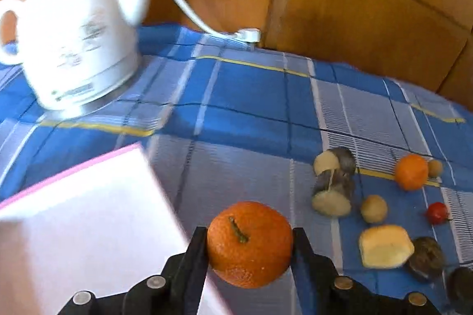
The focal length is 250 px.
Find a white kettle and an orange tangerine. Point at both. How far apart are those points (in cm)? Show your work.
White kettle: pixel (77, 44), depth ~ 18.6 cm
Orange tangerine: pixel (250, 244), depth ~ 9.4 cm
Difference across the image ~ 22.6 cm
Depth difference = 18.6 - 9.4 = 9.2 cm
Total distance = sqrt(difference across the image**2 + depth difference**2) = sqrt(22.6**2 + 9.2**2) = 24.4 cm
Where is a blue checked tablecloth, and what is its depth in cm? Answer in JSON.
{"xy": [250, 110], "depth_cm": 27.6}
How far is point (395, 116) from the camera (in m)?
0.328
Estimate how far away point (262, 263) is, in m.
0.092
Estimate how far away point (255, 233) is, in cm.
9.7
